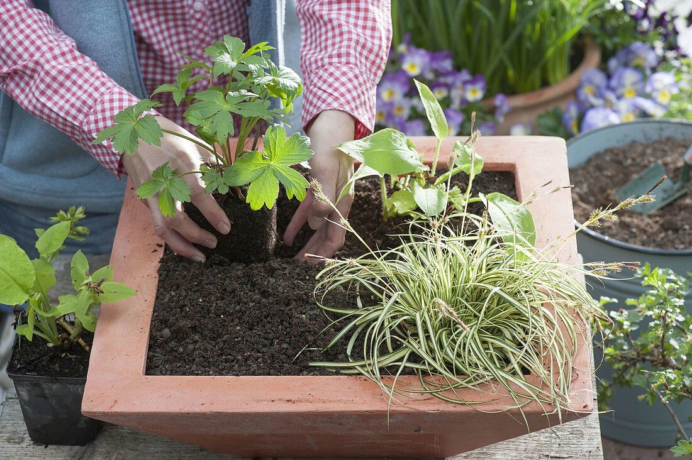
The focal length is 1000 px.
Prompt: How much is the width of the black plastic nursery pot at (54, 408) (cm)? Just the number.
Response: 12.3

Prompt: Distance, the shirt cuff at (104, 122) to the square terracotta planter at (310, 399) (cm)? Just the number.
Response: 40.4

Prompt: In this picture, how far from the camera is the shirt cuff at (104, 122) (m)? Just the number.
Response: 1.139

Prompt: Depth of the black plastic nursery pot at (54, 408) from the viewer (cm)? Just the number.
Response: 111.0

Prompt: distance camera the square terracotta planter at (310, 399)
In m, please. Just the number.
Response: 0.992

